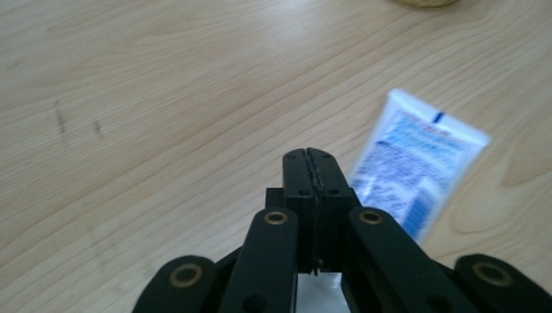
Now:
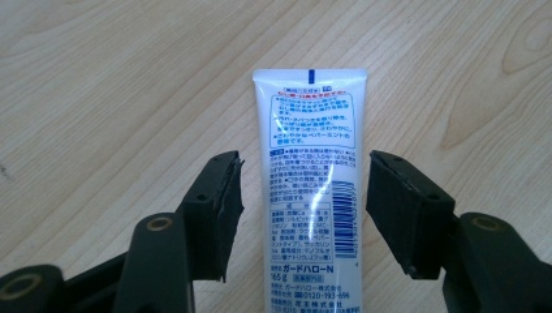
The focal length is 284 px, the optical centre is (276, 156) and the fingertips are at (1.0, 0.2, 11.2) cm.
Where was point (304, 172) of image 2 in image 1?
[396, 168]
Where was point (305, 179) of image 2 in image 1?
[395, 172]
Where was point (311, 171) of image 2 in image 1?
[403, 171]
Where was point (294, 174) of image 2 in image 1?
[388, 164]
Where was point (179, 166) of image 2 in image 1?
[255, 154]
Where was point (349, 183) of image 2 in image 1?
[432, 196]
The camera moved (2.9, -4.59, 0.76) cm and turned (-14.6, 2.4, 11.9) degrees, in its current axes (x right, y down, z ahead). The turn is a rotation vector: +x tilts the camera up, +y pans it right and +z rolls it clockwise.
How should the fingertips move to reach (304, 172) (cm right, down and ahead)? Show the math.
Match in image 1: (396, 168)
Lens distortion: small
Without the rotation = (396, 168) rotated by (14.6, -2.4, -11.9) degrees = (378, 71)
Disparity in y = 71 − 172 = -101 px
Pixels from centre = 71 − 156 = -85 px
Depth = (focal length × move down − pixels from centre × move ahead) ÷ disparity = (284 × (-4.59) − (-85) × 0.76) ÷ (-101) = (-1303.56 − (-64.6)) ÷ (-101) = -1238.96 ÷ (-101) = 12.3 cm
Right of the camera = (x − centre x) × depth ÷ focal length = (304 − 276) × 12.3 ÷ 284 = 1.2 cm
Down from the camera = (y − centre y) × depth ÷ focal length = (172 − 156) × 12.3 ÷ 284 = 0.7 cm
From the fingertips = (right, down, depth) − fingertips = (1.2, 0.7, 12.3) − (1.0, 0.2, 11.2) = (0.2, 0.5, 1.1) cm
Would the fingertips close on that exact spot? maybe
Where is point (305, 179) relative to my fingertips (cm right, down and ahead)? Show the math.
Match in image 1: (395, 172)
Lens distortion: small
Without the rotation = (395, 172) rotated by (14.6, -2.4, -11.9) degrees = (378, 75)
Disparity in y = 75 − 179 = -104 px
Pixels from centre = 75 − 156 = -81 px
Depth = (focal length × move down − pixels from centre × move ahead) ÷ disparity = (284 × (-4.59) − (-81) × 0.76) ÷ (-104) = (-1303.56 − (-61.56)) ÷ (-104) = -1242 ÷ (-104) = 11.9 cm
Right of the camera = (x − centre x) × depth ÷ focal length = (305 − 276) × 11.9 ÷ 284 = 1.2 cm
Down from the camera = (y − centre y) × depth ÷ focal length = (179 − 156) × 11.9 ÷ 284 = 1.0 cm
From the fingertips = (right, down, depth) − fingertips = (1.2, 1.0, 11.9) − (1.0, 0.2, 11.2) = (0.2, 0.8, 0.7) cm
Would the fingertips close on that exact spot? yes
